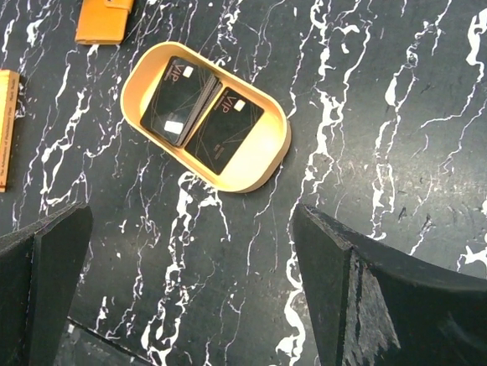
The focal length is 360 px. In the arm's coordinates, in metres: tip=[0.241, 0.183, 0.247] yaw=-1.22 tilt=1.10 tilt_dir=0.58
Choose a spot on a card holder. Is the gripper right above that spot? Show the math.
Card holder: pixel (107, 2)
Spot straight below the gripper: (293, 222)
Offset right in the image ≈ -0.216 m
Offset up in the image ≈ 0.280 m
Image right, in the arm's axes = (cos(yaw), sin(yaw)) = (cos(-1.22), sin(-1.22)) = (0.344, -0.939)
Image up, in the arm's axes = (-sin(yaw), cos(yaw)) = (0.939, 0.344)
Move = offset right × image right + offset up × image up = -0.216 × (0.344, -0.939) + 0.280 × (0.939, 0.344) = (0.189, 0.299) m
New position = tip + move = (0.241, 0.183) + (0.189, 0.299) = (0.430, 0.482) m
Length of the move = √(0.189² + 0.299²) = 0.354 m
Lined up (within 0.02 m)? 0.354 ≥ 0.02, so no
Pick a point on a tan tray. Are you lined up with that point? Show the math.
Tan tray: pixel (271, 126)
Spot straight below the gripper: (293, 222)
Offset right in the image ≈ -0.016 m
Offset up in the image ≈ 0.098 m
Image right, in the arm's axes = (cos(yaw), sin(yaw)) = (cos(-1.22), sin(-1.22)) = (0.344, -0.939)
Image up, in the arm's axes = (-sin(yaw), cos(yaw)) = (0.939, 0.344)
Move = offset right × image right + offset up × image up = -0.016 × (0.344, -0.939) + 0.098 × (0.939, 0.344) = (0.087, 0.049) m
New position = tip + move = (0.241, 0.183) + (0.087, 0.049) = (0.328, 0.232) m
Length of the move = √(0.087² + 0.049²) = 0.100 m
Lined up (within 0.02 m)? 0.100 ≥ 0.02, so no
